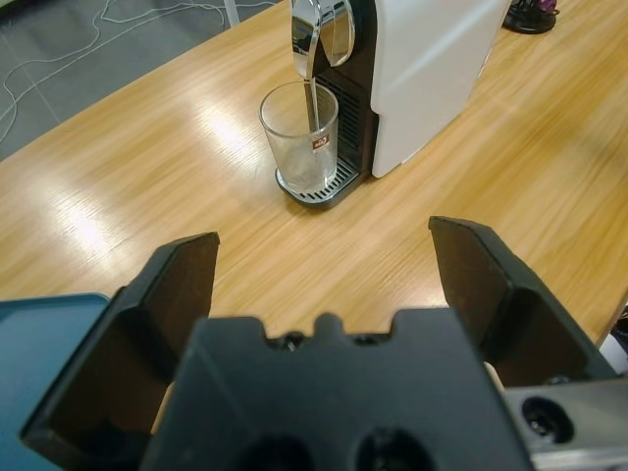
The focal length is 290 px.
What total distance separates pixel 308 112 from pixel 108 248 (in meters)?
0.275

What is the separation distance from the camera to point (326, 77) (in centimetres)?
26.0

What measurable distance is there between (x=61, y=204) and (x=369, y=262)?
1.295 feet

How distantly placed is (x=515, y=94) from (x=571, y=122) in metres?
0.082

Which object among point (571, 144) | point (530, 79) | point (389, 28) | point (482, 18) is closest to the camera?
point (389, 28)

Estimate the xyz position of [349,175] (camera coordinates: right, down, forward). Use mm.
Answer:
(33, -90, 331)

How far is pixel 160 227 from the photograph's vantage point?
34.7 cm

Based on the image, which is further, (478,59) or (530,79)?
(530,79)

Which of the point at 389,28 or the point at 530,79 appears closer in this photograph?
the point at 389,28

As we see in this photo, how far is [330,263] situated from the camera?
317mm

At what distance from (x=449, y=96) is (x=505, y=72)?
189 mm

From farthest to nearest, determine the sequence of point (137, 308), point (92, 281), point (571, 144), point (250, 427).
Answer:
point (571, 144) → point (92, 281) → point (137, 308) → point (250, 427)

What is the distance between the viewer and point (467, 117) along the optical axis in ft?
1.305

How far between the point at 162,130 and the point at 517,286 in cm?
47.7

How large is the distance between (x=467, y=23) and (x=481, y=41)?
55 millimetres

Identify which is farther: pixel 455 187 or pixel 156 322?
pixel 455 187

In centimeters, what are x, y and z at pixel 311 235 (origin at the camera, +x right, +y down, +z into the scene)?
(-1.0, -2.1, 33.2)

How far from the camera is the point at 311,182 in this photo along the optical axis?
0.310 metres

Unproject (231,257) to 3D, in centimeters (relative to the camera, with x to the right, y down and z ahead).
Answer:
(-10.0, 0.4, 32.6)

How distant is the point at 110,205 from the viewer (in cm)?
36.4

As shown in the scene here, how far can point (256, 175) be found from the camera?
0.374 metres

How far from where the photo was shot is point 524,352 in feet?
0.253

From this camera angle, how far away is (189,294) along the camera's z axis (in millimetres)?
98
